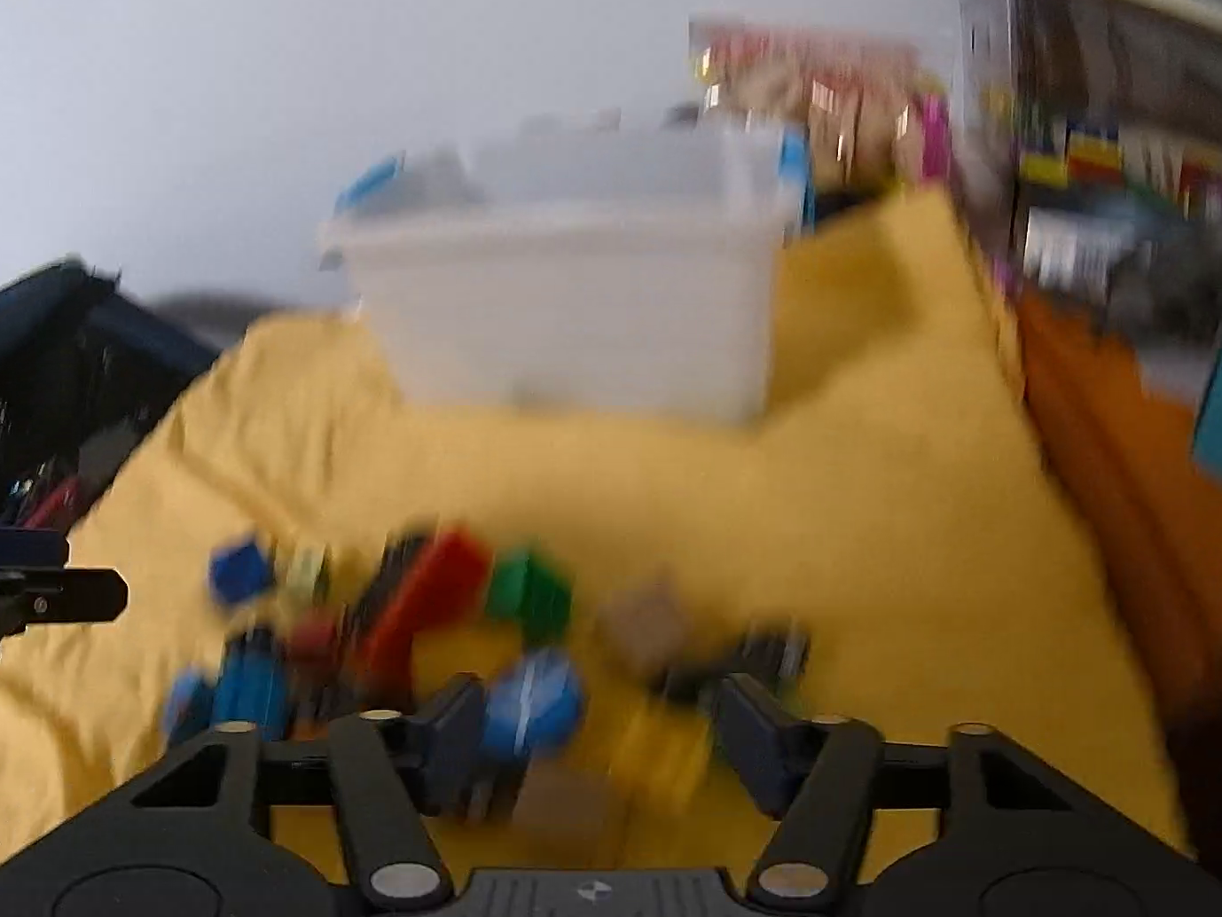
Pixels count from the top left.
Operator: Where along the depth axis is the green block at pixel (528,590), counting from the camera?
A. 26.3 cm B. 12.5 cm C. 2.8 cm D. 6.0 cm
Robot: A.
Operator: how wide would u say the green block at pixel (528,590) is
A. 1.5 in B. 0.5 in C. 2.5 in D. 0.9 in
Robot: A.
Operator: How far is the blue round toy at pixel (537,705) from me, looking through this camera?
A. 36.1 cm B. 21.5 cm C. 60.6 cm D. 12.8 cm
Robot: B.
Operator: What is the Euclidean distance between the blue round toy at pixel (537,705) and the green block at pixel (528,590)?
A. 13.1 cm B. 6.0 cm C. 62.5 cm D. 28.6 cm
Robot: B.
